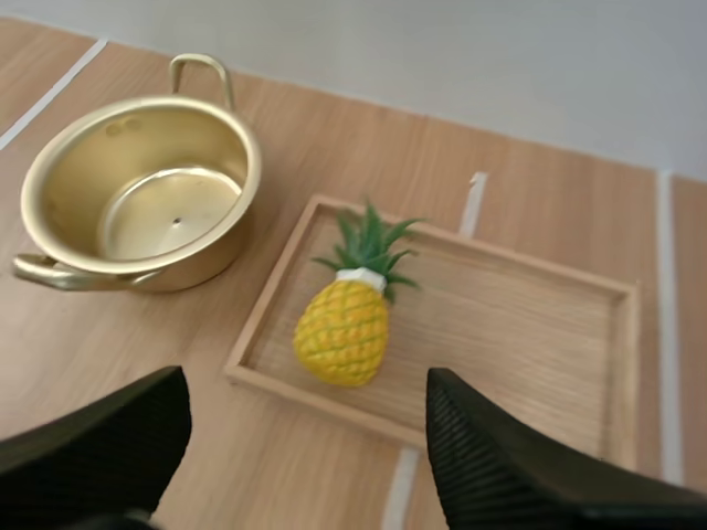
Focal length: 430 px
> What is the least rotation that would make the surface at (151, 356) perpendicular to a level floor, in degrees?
Around 90 degrees
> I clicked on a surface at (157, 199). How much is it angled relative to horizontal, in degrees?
Around 5 degrees
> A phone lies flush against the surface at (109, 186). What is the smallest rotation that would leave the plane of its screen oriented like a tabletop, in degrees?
Around 84 degrees
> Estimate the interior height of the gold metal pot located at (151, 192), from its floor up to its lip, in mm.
Around 76 mm
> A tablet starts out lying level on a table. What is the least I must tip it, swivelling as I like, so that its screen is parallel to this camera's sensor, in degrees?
Around 30 degrees
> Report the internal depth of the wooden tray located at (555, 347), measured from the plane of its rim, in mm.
Around 17 mm
